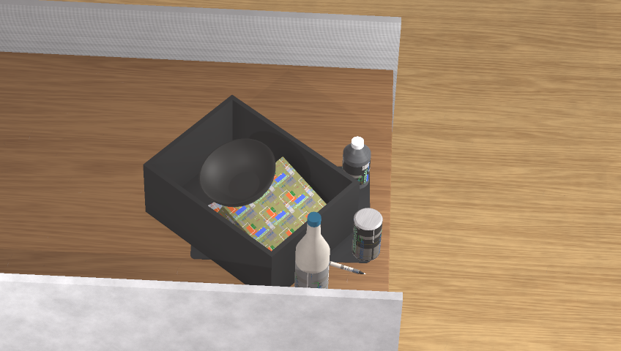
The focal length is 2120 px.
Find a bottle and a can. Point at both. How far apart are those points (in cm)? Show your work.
Bottle: pixel (357, 161), depth ≈ 499.3 cm
Can: pixel (367, 234), depth ≈ 484.5 cm
Difference across the image ≈ 16.9 cm
Depth difference = 499.3 − 484.5 = 14.8 cm
Straight-line distance = √(difference across the image² + depth difference²) = √(16.9² + 14.8²) = 22.5 cm
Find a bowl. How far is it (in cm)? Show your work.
Position in the image: (237, 172)
Opposite edges: (211, 199), (266, 144)
Size in pixels = √((266 − 211)² + (199 − 144)²) = 78 px
Actual size ≈ 17.9 cm
Distance = focal length × actual size ÷ size in pixels = 2120 × 17.9 ÷ 78 = 486.5 cm
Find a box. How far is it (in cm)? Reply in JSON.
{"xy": [277, 208], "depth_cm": 491.1}
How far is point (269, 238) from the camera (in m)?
4.874
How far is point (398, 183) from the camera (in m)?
5.958
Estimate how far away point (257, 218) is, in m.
4.884
